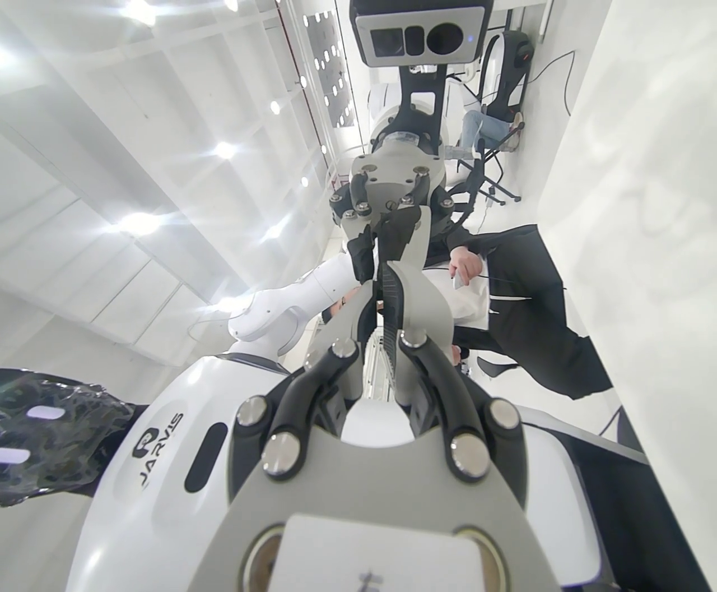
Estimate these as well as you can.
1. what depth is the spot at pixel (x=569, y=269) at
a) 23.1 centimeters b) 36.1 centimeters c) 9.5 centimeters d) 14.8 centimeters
b
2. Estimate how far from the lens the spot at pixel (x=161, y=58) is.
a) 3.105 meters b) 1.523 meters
a
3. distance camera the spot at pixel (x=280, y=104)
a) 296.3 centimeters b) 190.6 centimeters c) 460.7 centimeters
c
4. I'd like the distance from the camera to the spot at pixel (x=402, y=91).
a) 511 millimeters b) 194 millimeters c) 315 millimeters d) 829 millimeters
b
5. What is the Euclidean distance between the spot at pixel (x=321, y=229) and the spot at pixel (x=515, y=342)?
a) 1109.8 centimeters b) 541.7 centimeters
b
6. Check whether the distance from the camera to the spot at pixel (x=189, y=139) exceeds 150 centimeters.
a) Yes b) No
a
